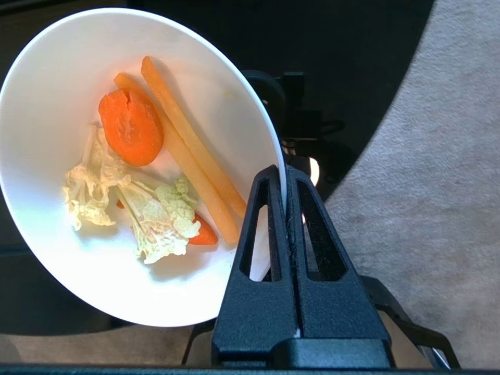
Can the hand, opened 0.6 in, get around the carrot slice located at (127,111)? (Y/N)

N

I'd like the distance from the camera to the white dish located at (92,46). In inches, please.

About 5.2 in

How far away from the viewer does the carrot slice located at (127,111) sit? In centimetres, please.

About 14.9 cm

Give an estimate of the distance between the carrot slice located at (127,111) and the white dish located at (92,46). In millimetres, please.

About 29 mm

